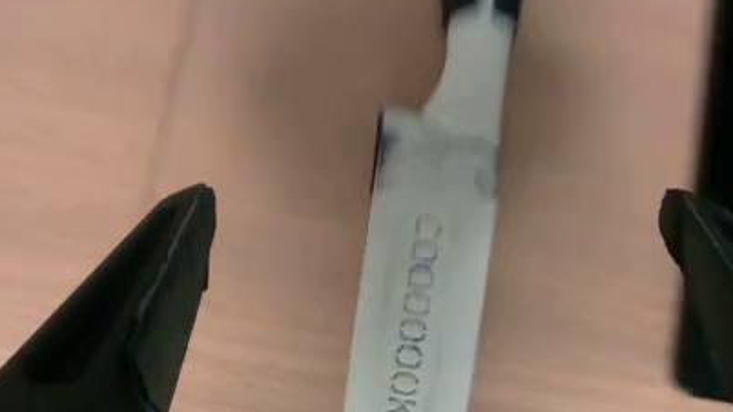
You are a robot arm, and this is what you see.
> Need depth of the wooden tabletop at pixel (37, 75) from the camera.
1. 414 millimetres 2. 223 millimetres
2.
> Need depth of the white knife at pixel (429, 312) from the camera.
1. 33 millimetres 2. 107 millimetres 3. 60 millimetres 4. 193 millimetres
4.
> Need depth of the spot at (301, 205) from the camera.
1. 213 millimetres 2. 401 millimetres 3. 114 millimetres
1.
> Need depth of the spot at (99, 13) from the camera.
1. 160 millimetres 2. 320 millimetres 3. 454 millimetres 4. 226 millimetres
4.
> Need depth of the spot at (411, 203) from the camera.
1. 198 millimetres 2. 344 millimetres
1.
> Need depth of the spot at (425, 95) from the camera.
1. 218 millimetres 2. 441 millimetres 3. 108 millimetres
1.
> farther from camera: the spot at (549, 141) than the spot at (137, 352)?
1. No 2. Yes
2.
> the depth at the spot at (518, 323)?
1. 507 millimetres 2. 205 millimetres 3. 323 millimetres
2.
